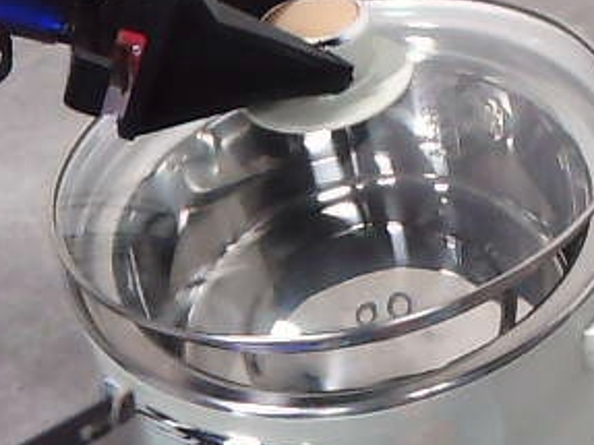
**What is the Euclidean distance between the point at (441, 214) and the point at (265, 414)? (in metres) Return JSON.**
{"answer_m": 0.19}

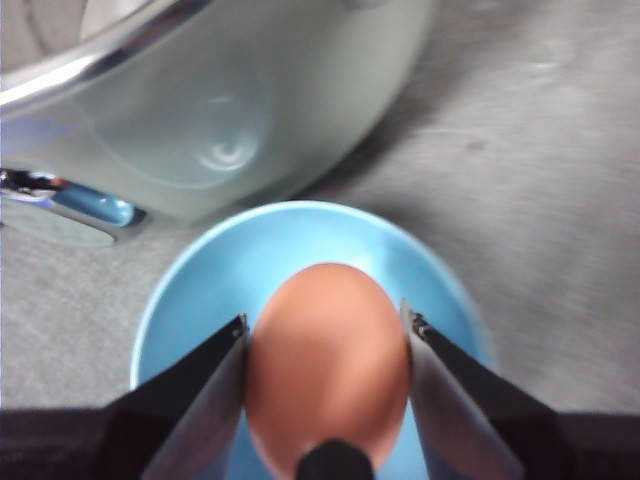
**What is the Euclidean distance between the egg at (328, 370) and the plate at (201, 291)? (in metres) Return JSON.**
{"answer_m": 0.10}

